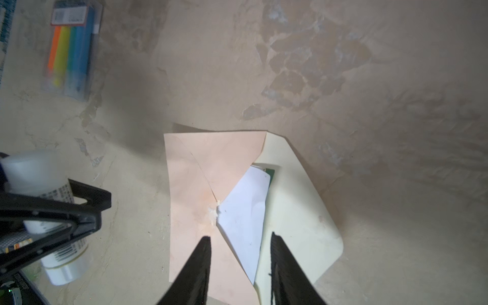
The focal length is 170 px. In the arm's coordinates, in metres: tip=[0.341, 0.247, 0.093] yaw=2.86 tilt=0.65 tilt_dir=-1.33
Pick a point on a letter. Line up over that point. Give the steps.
Letter: pixel (243, 216)
Where the gripper would land: (266, 214)
Error right in the picture ≈ -0.024 m
Error up in the picture ≈ -0.003 m
Picture right, in the arm's axes = (cos(yaw), sin(yaw)) = (cos(2.86), sin(2.86)) = (-0.961, 0.278)
Picture up, in the arm's axes = (-sin(yaw), cos(yaw)) = (-0.278, -0.961)
Move = error right · picture right + error up · picture up = -0.024 · (-0.961, 0.278) + (-0.003) · (-0.278, -0.961) = (0.024, -0.004) m
New position = tip + move = (0.341, 0.247) + (0.024, -0.004) = (0.365, 0.243) m
Distance to move = √(0.024² + (-0.004)²) = 0.024 m
Lined up to begin with (within 0.02 m)? 0.024 ≥ 0.02, so no
